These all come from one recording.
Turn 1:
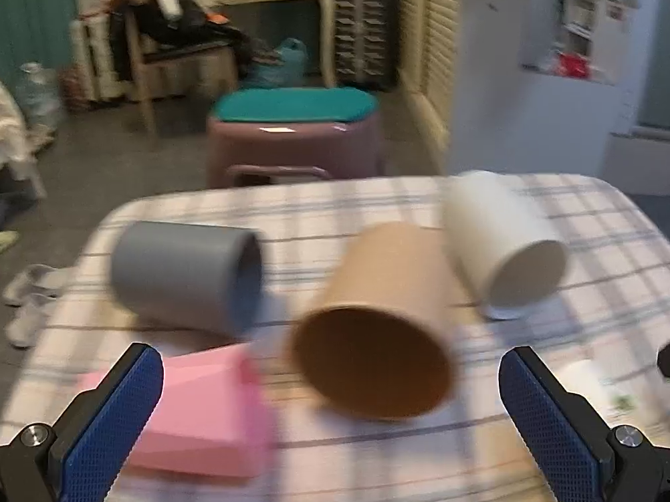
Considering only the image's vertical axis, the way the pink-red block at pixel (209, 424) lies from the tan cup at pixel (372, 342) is down.
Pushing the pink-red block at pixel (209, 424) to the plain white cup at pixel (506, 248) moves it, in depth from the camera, farther
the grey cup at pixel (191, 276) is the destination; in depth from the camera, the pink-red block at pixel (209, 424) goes farther
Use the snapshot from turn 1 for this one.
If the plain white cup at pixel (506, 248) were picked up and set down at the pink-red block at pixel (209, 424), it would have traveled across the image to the left.
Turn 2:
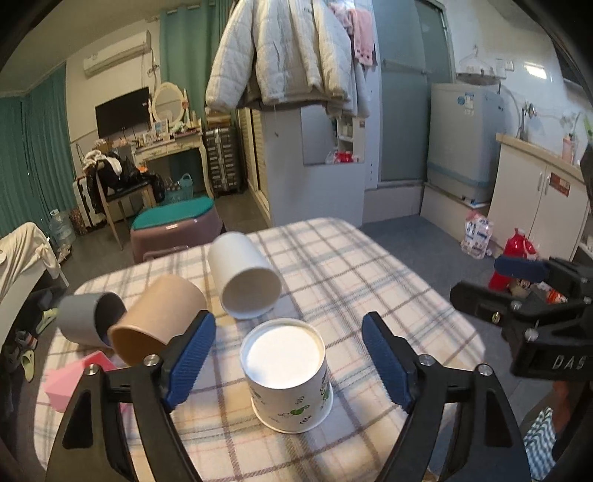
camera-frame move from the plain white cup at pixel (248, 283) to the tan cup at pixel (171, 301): 7 cm to the left, 1 cm down and 5 cm back
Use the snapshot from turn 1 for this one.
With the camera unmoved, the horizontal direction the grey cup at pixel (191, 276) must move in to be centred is right.
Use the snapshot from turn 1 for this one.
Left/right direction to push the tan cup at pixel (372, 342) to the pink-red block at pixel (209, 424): left.
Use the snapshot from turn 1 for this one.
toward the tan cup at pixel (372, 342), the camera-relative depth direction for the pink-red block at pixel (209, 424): farther
